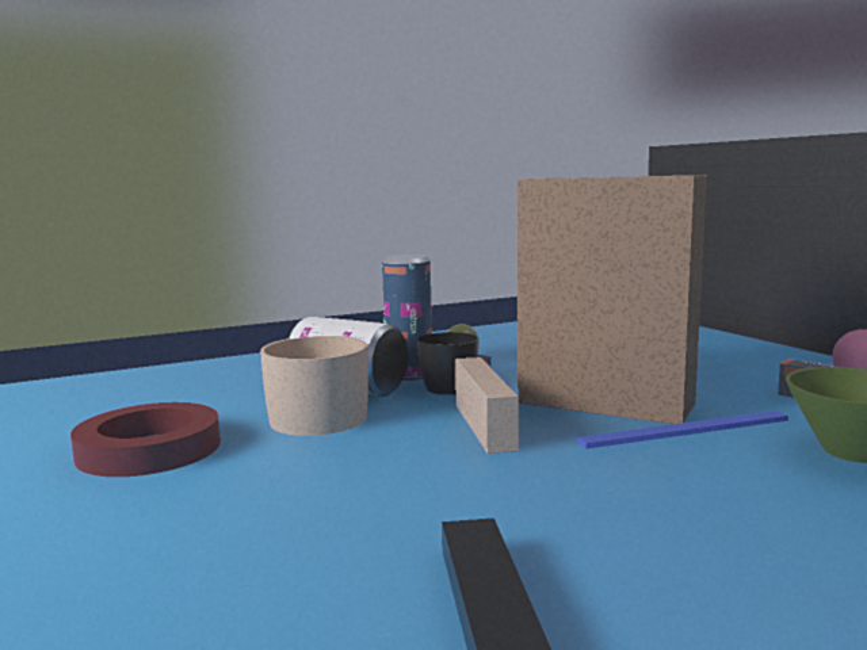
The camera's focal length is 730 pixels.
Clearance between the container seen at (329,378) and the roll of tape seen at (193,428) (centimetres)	4
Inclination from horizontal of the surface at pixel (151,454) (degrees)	90
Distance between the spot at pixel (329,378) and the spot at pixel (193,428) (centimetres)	12
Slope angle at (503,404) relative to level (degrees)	88
